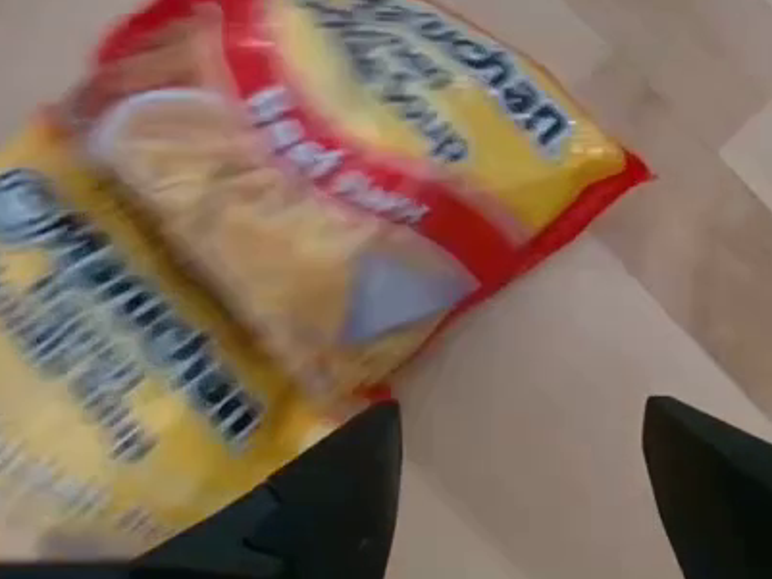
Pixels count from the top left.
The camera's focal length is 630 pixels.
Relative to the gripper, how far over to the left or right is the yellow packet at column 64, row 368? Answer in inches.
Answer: Left by 4.7 inches.
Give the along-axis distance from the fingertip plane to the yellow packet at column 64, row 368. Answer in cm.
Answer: Roughly 5.7 centimeters.
